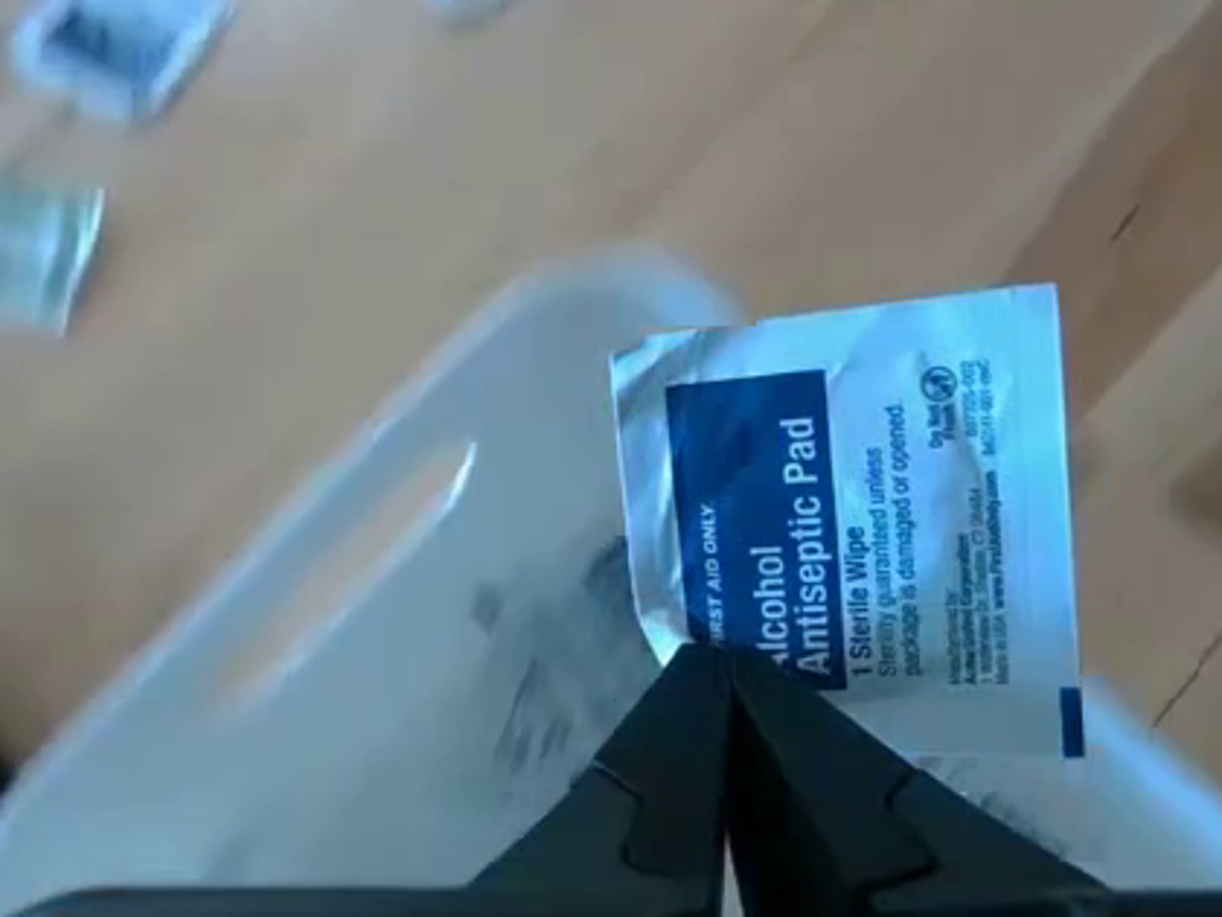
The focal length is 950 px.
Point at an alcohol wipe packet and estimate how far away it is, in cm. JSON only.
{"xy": [845, 438], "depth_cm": 10.5}
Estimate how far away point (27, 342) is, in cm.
24.2
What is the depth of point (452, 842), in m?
0.202
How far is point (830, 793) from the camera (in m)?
0.071
